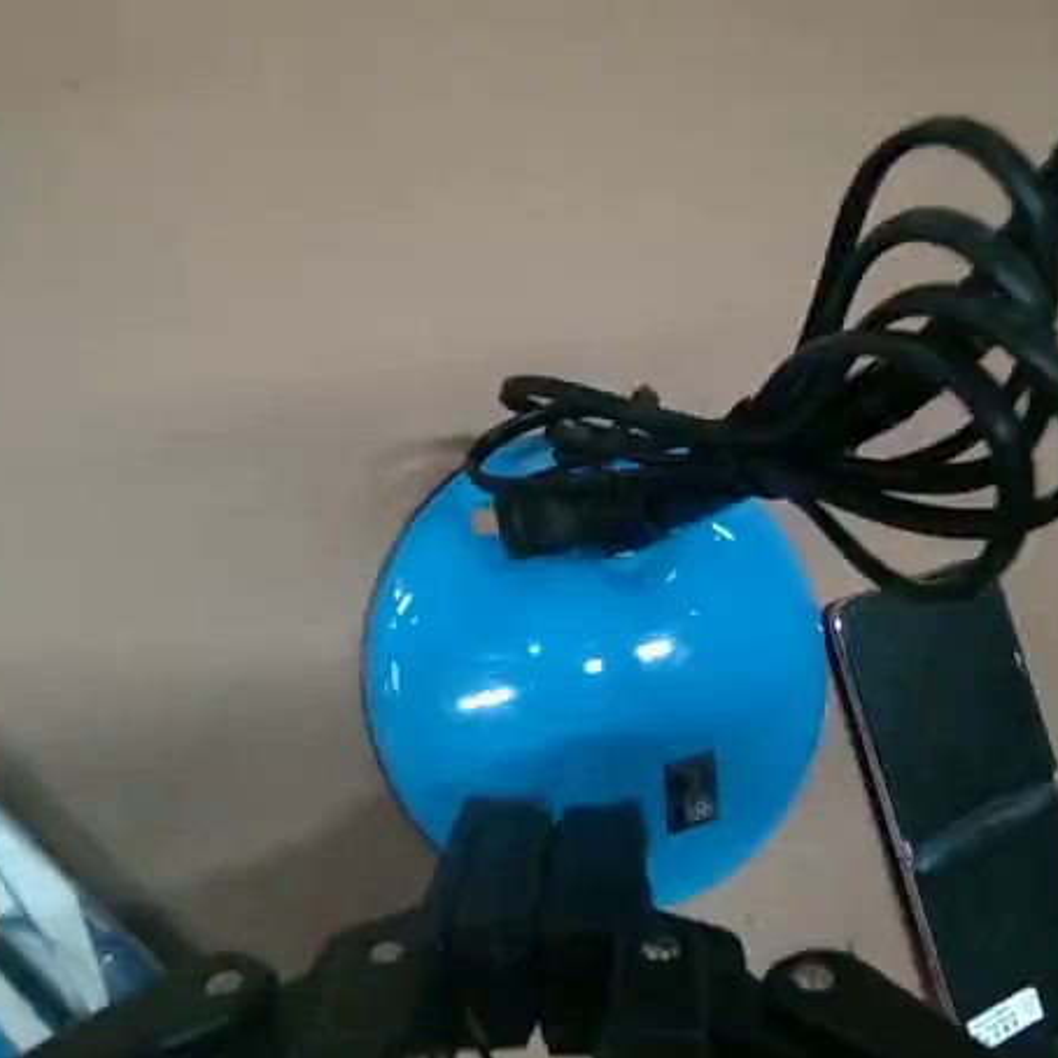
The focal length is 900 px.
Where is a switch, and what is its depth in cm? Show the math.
Position in the image: (690, 788)
Endpoints: (689, 759), (693, 829)
Size in the image = sqrt((693 - 689)^2 + (829 - 759)^2) = 70 px
True size: about 1.8 cm
Distance from the camera = focal length * true size / size in the image = 900 * 1.8 / 70 = 23.1 cm
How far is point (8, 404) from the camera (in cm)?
21.6
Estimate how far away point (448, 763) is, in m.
0.24
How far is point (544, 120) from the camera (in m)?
0.28
